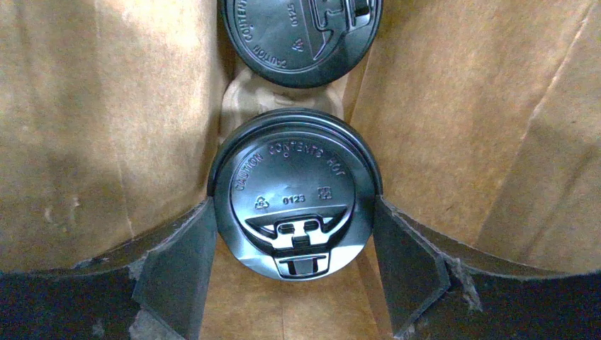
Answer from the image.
Estimate how far from the lens the takeout coffee located at column 294, row 188 is. I need it in m. Round it.
Relative to the camera, the takeout coffee located at column 294, row 188 sits at a depth of 0.14 m.

Estimate how far from the lens the spot at pixel column 300, row 159 is. I need it in m. Round it.
Relative to the camera, the spot at pixel column 300, row 159 sits at a depth of 0.14 m.

Estimate how far from the lens the spot at pixel column 398, row 273 is. I need it in m. Round it.
Relative to the camera, the spot at pixel column 398, row 273 sits at a depth of 0.11 m.

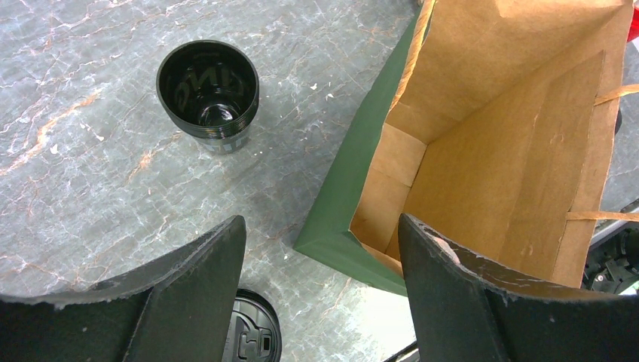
Estimate how far from the lens the uncapped black cup located at column 209, row 94 is. I need it in m. Round it.
Relative to the camera, the uncapped black cup located at column 209, row 94 sits at a depth of 0.37 m.

Estimate how far from the lens the gap framed bare table located at column 90, row 188 is. I need it in m. Round it.
Relative to the camera, the gap framed bare table located at column 90, row 188 sits at a depth of 0.36 m.

Estimate how far from the lens the spot at pixel column 460, row 260 is. I need it in m. Round it.
Relative to the camera, the spot at pixel column 460, row 260 sits at a depth of 0.09 m.

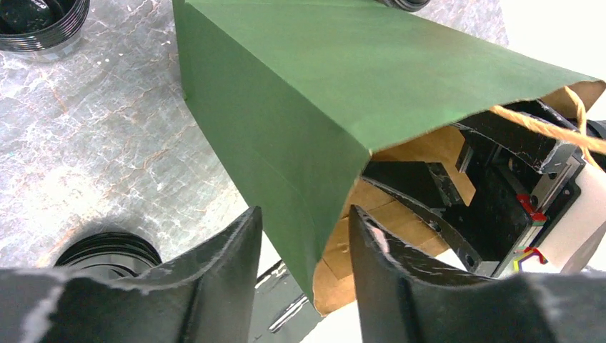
Estimate how far from the lens the spot at pixel column 209, row 178 is. I need it in m. Round it.
Relative to the camera, the spot at pixel column 209, row 178 sits at a depth of 0.35 m.

Estimate how far from the lens the spot at pixel column 103, row 322 is. I need it in m. Round it.
Relative to the camera, the spot at pixel column 103, row 322 sits at a depth of 0.04 m.

Estimate how far from the lens the spot at pixel column 554, row 117 is. I need it in m. Round it.
Relative to the camera, the spot at pixel column 554, row 117 sits at a depth of 0.15 m.

